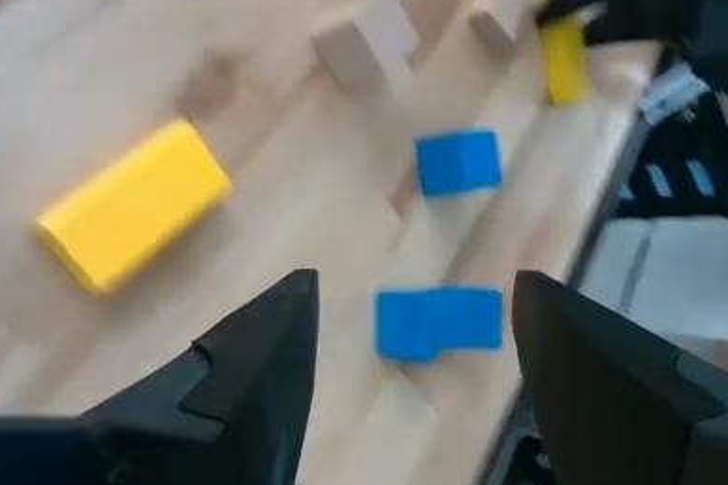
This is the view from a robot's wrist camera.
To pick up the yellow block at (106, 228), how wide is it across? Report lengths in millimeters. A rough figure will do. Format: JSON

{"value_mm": 32}

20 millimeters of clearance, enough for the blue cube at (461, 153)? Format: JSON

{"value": false}

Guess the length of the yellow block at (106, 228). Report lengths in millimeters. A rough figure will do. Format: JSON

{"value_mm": 61}

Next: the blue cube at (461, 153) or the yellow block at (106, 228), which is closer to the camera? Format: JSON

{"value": "yellow block"}

